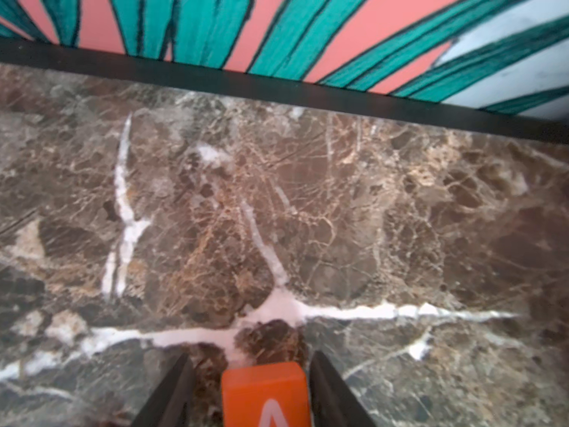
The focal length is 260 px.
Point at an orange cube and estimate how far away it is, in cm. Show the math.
Location: (265, 402)
Edges: (223, 415), (309, 407)
Span in the image = √((309 - 223)² + (415 - 407)²) = 86 px
Actual span ≈ 2.8 cm
Depth = focal length · actual span / span in the image = 260 · 2.8 / 86 = 8.5 cm
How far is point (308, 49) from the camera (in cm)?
12.8
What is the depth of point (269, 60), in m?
0.14
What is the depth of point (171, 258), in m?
0.10
